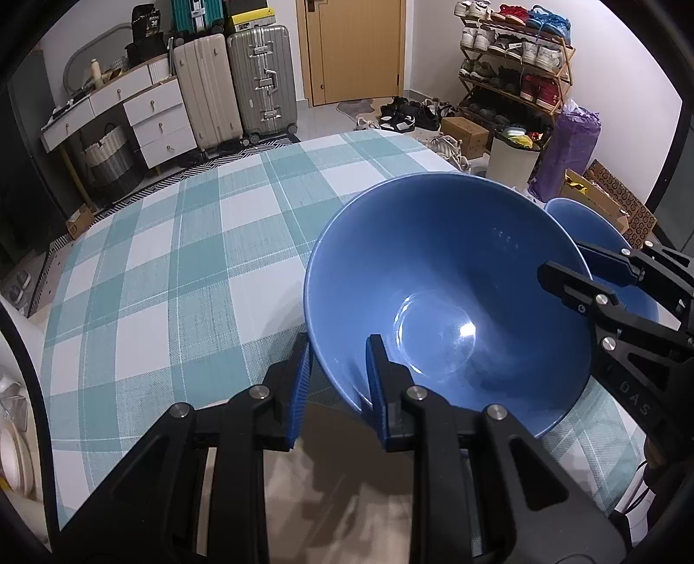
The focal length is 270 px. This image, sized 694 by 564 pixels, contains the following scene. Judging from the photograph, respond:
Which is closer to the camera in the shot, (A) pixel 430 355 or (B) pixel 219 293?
(A) pixel 430 355

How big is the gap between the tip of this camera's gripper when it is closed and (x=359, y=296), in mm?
57

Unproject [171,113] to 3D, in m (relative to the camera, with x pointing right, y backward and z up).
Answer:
(-1.089, -1.224, 1.013)

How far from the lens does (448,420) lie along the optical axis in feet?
0.208

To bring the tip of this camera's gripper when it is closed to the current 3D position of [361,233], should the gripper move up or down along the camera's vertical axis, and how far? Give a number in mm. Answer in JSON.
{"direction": "up", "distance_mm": 61}

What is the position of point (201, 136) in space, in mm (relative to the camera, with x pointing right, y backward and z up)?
(-952, -1451, 920)

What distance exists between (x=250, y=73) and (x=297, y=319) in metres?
1.750

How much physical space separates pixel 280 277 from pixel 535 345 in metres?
0.255

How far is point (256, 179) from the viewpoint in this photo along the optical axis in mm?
409

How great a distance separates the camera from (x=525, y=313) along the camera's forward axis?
0.177 metres

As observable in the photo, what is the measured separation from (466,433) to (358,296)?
12.7cm

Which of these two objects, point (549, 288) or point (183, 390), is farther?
point (183, 390)

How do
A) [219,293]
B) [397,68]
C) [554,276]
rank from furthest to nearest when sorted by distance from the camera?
[397,68]
[219,293]
[554,276]

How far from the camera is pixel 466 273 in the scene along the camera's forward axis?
0.210 meters

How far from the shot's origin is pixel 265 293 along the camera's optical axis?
0.269 m

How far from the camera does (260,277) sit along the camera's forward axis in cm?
28.2

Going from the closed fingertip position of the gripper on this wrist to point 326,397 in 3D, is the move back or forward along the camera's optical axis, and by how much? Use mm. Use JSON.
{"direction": "forward", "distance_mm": 71}

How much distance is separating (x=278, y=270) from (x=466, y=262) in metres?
0.194

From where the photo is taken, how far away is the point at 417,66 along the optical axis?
216.9 cm

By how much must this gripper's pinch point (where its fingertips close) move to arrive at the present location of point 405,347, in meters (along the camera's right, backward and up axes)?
(0.051, -0.066, -0.025)

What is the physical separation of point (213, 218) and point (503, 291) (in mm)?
373

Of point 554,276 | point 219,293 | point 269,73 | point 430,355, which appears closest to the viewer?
point 554,276

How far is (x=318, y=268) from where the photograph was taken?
0.495 ft

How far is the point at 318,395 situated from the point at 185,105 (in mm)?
1842

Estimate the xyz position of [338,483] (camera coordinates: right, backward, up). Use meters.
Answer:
(-0.002, -0.147, -0.154)

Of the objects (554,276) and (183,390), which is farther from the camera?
(183,390)

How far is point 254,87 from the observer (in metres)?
1.364
